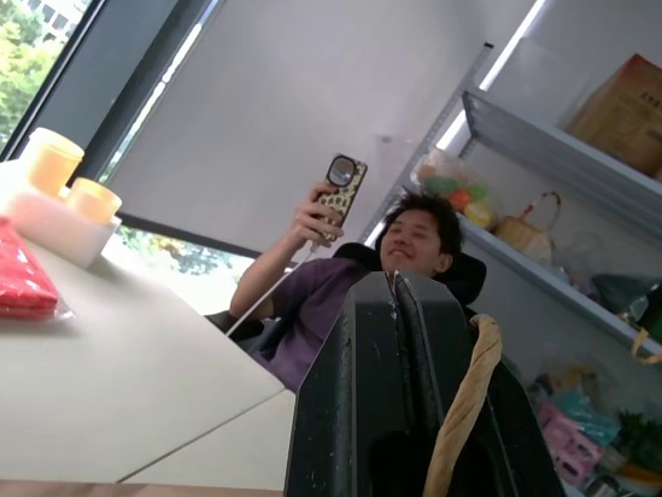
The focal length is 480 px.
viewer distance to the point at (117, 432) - 38.0 cm
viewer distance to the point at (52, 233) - 57.8 cm
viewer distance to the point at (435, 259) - 107.4 cm
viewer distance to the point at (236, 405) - 53.7 cm
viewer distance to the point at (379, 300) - 7.9 cm
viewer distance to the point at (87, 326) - 49.1 cm
